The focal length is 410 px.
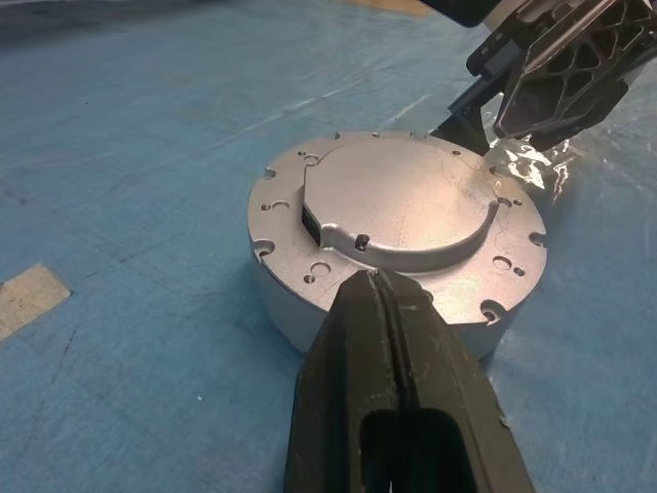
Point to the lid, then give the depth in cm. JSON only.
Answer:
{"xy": [395, 204], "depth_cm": 12.4}

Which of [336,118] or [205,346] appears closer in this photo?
[205,346]

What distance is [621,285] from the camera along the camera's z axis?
0.547ft

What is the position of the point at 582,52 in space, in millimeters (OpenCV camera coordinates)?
(76, -60, 122)

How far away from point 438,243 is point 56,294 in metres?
0.13

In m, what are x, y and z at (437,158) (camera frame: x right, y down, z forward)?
(0.038, -0.032, 0.142)

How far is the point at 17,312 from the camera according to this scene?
0.14m

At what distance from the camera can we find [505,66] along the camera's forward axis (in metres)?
0.18

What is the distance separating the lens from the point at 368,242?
0.11 m

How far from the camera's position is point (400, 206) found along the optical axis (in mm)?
124

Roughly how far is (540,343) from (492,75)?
12.3 centimetres

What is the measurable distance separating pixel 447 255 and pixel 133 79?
305 millimetres

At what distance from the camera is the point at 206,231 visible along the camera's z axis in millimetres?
175

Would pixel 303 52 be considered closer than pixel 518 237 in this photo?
No

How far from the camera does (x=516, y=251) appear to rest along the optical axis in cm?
12.2

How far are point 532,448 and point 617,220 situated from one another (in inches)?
5.62

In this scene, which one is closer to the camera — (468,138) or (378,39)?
(468,138)

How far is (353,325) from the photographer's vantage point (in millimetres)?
71
